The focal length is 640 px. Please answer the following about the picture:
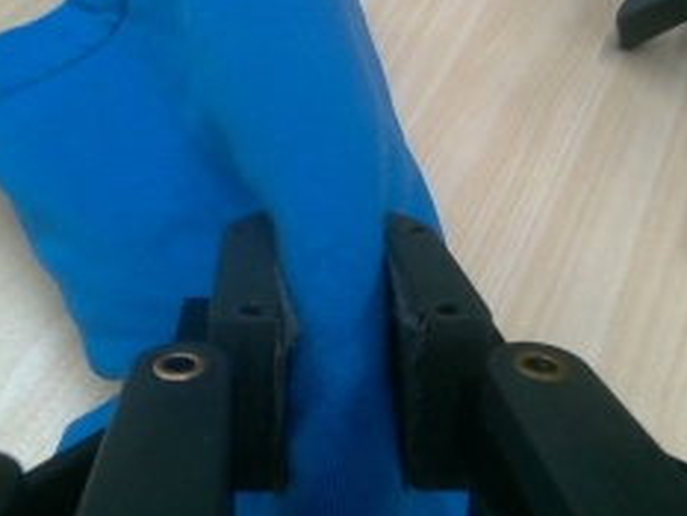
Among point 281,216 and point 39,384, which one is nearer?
point 281,216

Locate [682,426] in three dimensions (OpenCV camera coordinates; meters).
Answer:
(0.093, 0.046, 0.192)

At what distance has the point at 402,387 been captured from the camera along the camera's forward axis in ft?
0.273

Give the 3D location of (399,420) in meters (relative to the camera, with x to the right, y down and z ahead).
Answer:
(0.007, 0.021, 0.086)

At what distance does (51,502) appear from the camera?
0.062 metres

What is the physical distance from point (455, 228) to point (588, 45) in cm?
11.8

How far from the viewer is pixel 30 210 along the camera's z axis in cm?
14.1

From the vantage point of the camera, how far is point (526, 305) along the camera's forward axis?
0.637 ft

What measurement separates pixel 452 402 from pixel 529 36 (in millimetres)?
211

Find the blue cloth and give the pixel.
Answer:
(228, 122)

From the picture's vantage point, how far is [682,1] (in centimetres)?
25.1

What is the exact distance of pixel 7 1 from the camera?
18.1 centimetres

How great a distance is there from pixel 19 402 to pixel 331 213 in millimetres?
90

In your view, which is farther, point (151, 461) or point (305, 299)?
point (305, 299)

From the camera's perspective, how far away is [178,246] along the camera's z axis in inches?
5.52

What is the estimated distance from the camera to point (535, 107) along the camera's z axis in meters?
0.236

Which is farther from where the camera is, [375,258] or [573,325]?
[573,325]

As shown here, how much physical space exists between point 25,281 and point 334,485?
0.329 feet
